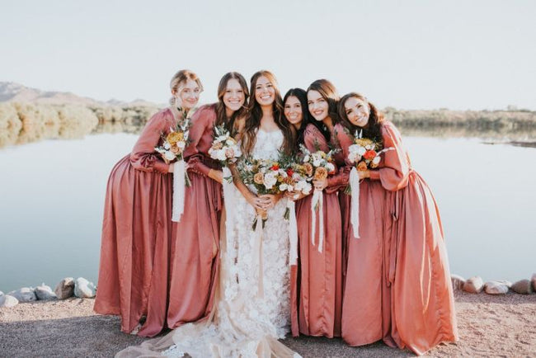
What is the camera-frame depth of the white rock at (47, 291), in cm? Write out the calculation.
Opposite edges: (34, 292), (55, 292)
Real span parallel to the image plane ≈ 28.3 cm
Span in pixels = 55 - 34 = 21 px
Focal length ≈ 480 px
Depth = focal length × real span / span in pixels = 480 × 28.3 / 21 = 646.9 cm
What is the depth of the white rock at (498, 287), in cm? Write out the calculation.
Opposite edges: (484, 287), (509, 287)
Real span parallel to the image plane ≈ 36.0 cm
Span in pixels = 509 - 484 = 25 px
Depth = focal length × real span / span in pixels = 480 × 36.0 / 25 = 691.2 cm
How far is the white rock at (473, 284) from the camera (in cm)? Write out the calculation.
Opposite edges: (462, 285), (484, 285)
Real span parallel to the image plane ≈ 30.0 cm
Span in pixels = 484 - 462 = 22 px
Depth = focal length × real span / span in pixels = 480 × 30.0 / 22 = 654.5 cm
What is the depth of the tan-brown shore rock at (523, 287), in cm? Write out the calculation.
Opposite edges: (510, 287), (532, 287)
Real span parallel to the image plane ≈ 30.8 cm
Span in pixels = 532 - 510 = 22 px
Depth = focal length × real span / span in pixels = 480 × 30.8 / 22 = 672.0 cm
